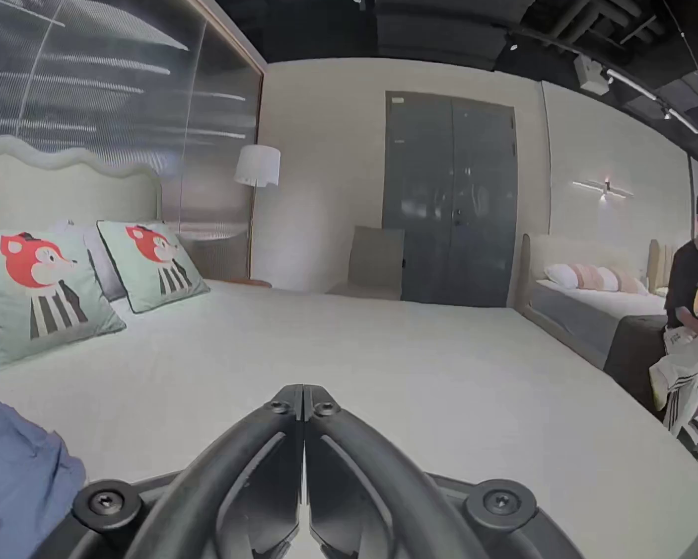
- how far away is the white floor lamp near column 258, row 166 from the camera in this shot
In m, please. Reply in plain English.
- Roughly 1.99 m.
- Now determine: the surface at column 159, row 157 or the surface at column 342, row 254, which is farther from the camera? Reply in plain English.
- The surface at column 342, row 254 is the more distant one.
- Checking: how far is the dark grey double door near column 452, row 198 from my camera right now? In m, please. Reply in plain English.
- I'd say 2.67 m.
